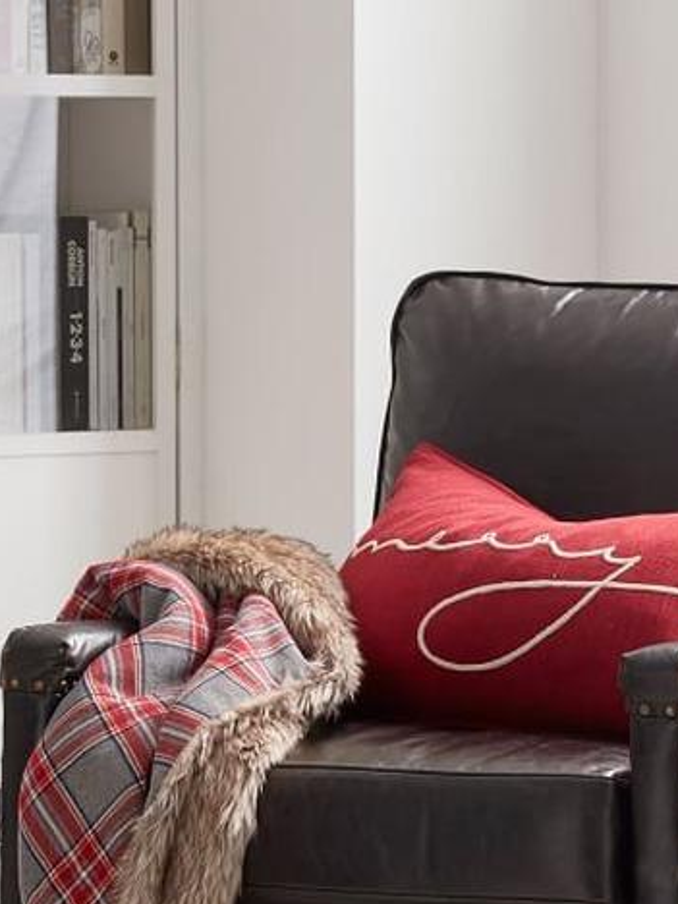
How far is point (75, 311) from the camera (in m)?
6.832
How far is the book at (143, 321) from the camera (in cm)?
692.0
